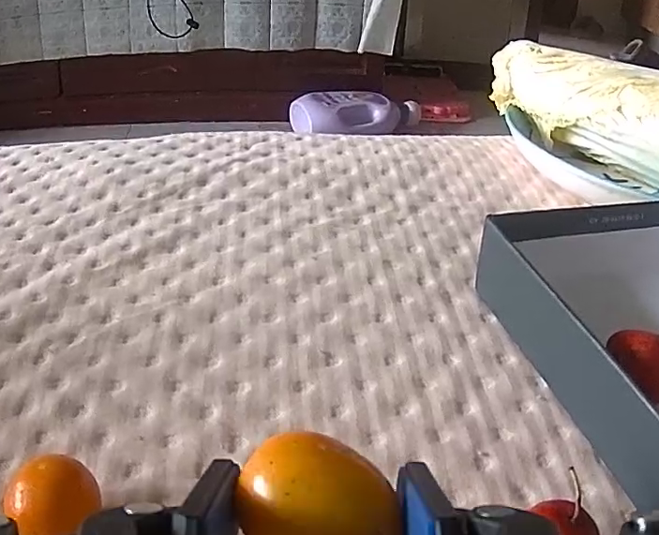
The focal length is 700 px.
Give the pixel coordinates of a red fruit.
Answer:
(646, 363)

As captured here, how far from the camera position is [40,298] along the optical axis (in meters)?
0.321

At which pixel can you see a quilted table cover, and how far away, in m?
(96, 309), 0.317 m

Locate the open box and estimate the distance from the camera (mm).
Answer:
[547,290], 275 mm

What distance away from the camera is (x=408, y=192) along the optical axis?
1.431ft

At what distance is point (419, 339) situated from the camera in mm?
314

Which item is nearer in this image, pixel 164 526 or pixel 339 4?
pixel 164 526

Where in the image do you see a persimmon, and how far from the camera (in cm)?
(316, 511), 12.8 cm

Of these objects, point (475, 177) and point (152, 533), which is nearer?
point (152, 533)

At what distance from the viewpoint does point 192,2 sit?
1.604 m

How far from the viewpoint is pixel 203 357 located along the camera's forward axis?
0.293 meters

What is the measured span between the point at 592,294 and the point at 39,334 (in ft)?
0.886

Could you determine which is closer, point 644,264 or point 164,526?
point 164,526

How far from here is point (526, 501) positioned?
23.4 cm

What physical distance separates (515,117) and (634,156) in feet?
0.295

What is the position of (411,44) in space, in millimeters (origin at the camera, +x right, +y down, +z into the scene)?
(258, -703, 2119)

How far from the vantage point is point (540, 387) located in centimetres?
28.8

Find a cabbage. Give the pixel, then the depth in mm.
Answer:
[622, 117], 440 mm

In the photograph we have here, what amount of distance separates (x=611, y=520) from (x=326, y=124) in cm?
148.6

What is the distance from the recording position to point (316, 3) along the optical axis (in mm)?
1640

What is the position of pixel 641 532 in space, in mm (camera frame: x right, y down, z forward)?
(47, 39, 92)

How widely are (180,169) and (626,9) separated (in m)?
3.554
